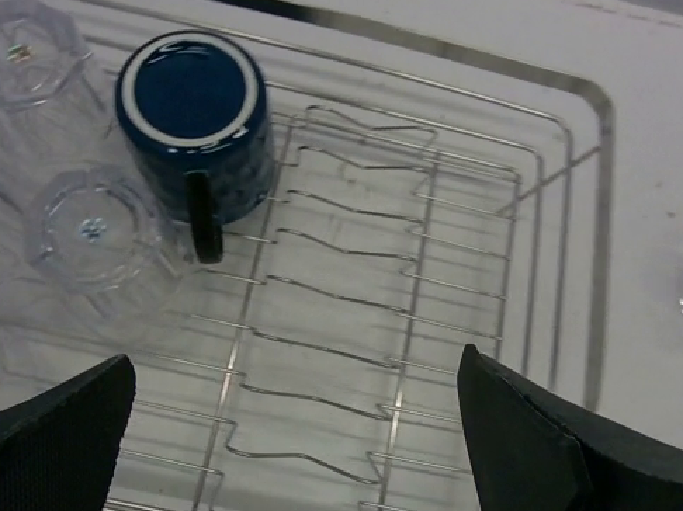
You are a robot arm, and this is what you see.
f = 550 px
Prompt: In this image, is the dark blue mug at [193, 108] narrower than 200 millimeters? Write 1 for yes and 0 for no.
Response: 1

